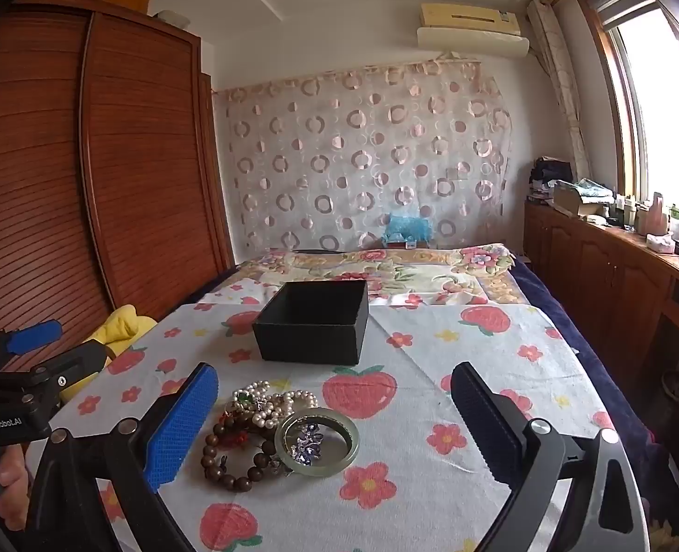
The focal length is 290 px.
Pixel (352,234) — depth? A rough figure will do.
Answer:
roughly 223 cm
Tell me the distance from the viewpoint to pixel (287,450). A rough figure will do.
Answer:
roughly 19 cm
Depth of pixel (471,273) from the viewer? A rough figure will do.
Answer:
roughly 121 cm
